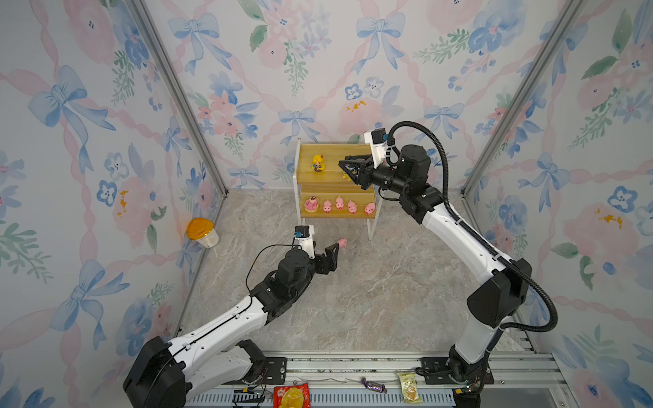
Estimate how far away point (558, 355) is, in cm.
76.4
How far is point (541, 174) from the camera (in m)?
0.833
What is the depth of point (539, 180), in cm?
84.0
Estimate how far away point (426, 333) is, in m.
0.831
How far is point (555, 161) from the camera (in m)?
0.788
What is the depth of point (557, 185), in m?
0.767
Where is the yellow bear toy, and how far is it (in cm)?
(318, 159), 78.7 cm
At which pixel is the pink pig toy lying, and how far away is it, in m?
(352, 207), 0.928 m
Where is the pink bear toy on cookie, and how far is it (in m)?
(311, 205), 0.924 m
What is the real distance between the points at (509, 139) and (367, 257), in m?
0.715
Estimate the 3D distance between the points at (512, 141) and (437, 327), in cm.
74.9
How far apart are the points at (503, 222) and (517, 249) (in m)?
0.128
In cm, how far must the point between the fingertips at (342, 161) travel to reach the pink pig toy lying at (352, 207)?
25.5
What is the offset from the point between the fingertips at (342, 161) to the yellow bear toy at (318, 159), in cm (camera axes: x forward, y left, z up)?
7.9, 7.2, 2.2
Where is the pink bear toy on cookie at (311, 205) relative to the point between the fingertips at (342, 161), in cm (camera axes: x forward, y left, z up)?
21.6, 10.5, -11.3
